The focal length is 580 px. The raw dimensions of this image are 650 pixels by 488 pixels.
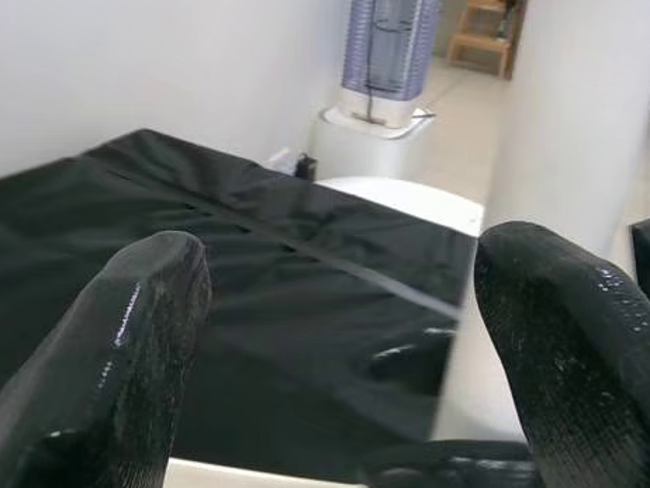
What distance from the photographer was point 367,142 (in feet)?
4.00

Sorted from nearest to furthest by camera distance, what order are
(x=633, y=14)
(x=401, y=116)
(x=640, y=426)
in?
(x=640, y=426)
(x=633, y=14)
(x=401, y=116)

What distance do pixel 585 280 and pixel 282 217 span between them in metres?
0.52

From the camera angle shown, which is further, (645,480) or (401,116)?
(401,116)

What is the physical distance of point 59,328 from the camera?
6.8 cm

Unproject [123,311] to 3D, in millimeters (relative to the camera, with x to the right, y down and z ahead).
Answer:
(-24, 8, 68)

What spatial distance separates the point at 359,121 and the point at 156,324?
1.23m

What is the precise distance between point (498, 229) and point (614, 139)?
0.12 metres

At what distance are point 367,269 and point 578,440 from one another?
0.45 metres

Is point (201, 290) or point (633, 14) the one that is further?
point (633, 14)

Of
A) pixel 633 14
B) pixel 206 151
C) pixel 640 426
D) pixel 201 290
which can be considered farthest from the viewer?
pixel 206 151

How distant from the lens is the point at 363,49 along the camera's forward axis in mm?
1209

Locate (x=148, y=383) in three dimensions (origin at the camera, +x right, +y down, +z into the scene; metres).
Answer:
(-0.021, 0.016, 0.067)

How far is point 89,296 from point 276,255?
45.7 centimetres

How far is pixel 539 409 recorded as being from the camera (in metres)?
0.08

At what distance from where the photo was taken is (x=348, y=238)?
0.56 m

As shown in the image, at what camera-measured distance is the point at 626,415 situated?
0.207 ft

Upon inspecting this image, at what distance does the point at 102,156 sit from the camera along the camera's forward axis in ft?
2.24

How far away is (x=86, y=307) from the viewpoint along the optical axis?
0.07 meters

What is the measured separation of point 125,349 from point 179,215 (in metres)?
0.52

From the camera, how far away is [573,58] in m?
0.19

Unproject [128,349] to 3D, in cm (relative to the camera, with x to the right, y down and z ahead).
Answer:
(-2.2, 1.2, 6.4)

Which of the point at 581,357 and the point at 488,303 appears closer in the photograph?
the point at 581,357
